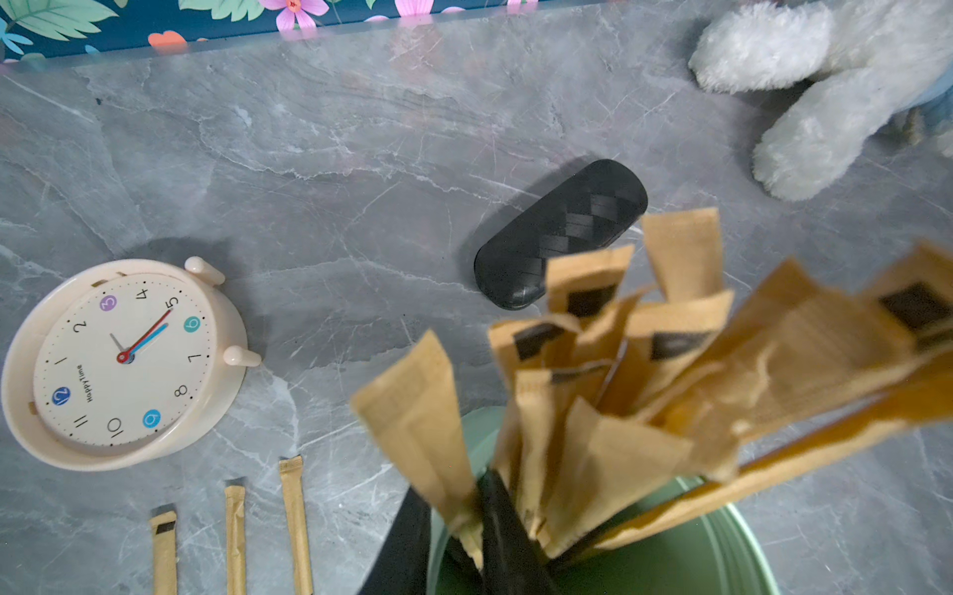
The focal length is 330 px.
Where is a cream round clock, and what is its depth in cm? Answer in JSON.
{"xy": [124, 366], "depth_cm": 21.5}
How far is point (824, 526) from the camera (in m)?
0.249
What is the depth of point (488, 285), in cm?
25.3
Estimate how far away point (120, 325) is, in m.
0.221
